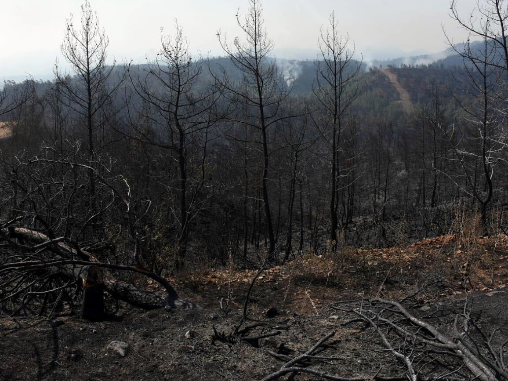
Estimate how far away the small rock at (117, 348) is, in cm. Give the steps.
Edge pixels: (107, 344), (127, 353)
Physical size ~ 15.9 cm
Size in pixels = sqrt((127 - 107)**2 + (353 - 344)**2) = 22 px
Focal length ~ 390 px
Depth = focal length * physical size / size in pixels = 390 * 15.9 / 22 = 281.9 cm
